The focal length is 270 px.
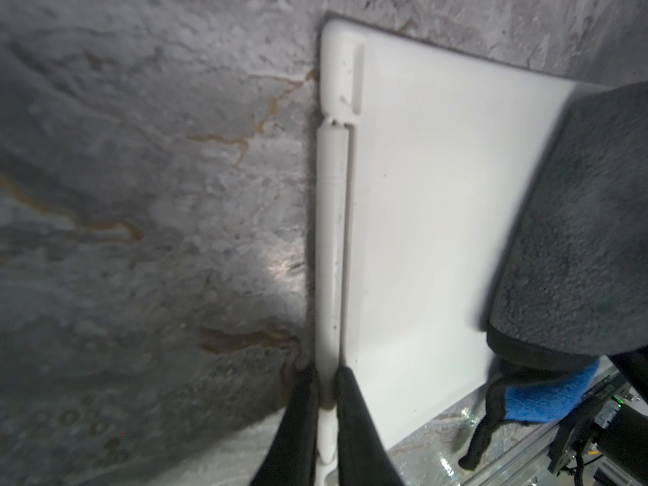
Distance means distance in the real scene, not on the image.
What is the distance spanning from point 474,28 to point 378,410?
0.134 meters

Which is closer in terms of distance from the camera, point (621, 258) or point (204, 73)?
point (204, 73)

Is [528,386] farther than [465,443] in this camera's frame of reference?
No

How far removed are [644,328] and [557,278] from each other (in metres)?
0.038

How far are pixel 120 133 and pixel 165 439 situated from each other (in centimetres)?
7.2

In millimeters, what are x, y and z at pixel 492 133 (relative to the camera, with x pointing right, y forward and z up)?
(58, 92, 35)

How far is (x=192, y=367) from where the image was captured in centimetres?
7.1

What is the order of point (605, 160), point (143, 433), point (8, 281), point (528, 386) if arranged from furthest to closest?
1. point (528, 386)
2. point (605, 160)
3. point (143, 433)
4. point (8, 281)

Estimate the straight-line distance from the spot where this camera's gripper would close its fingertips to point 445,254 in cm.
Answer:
6.2

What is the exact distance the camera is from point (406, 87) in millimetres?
72

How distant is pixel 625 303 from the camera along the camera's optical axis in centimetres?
10.6

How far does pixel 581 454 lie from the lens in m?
0.331

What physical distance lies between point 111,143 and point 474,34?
0.096 meters

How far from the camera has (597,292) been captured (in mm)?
107

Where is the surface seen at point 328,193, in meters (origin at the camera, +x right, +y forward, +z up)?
(0.001, 0.070, 0.012)

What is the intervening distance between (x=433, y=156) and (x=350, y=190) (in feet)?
0.100

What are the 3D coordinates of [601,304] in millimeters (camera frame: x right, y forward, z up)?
(110, 108, -23)

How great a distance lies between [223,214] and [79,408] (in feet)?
0.168

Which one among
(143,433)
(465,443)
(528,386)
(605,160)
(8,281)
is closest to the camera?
(8,281)

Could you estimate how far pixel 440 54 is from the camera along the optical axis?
7.3cm

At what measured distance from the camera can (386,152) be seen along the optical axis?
7.5 centimetres

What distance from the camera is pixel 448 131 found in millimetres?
83

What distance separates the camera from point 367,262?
0.283 ft

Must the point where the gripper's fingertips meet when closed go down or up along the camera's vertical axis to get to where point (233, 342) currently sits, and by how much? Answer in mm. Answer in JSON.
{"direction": "up", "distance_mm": 23}

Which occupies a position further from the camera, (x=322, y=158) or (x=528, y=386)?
(x=528, y=386)

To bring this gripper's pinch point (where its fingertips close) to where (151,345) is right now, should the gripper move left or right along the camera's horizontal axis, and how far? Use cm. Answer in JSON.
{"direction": "left", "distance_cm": 4.2}

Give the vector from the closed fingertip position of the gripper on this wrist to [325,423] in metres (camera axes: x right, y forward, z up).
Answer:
(-0.001, 0.000, -0.012)
